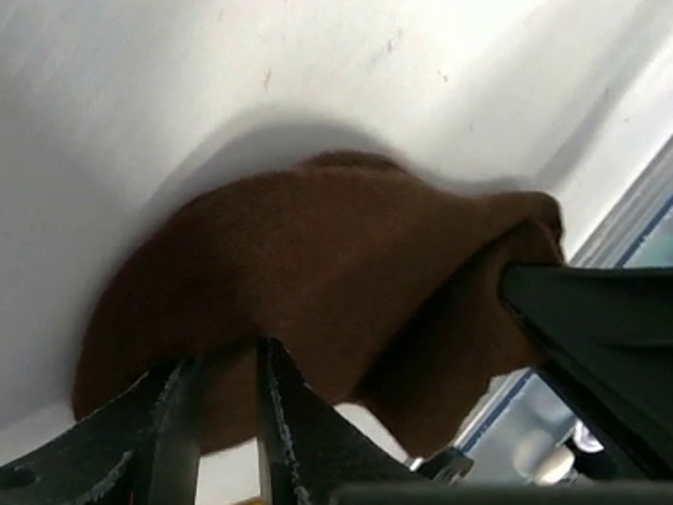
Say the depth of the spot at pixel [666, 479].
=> Approx. 206 mm.
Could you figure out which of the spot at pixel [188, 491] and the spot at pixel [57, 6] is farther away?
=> The spot at pixel [188, 491].
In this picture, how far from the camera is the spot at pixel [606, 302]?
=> Approx. 223 mm.
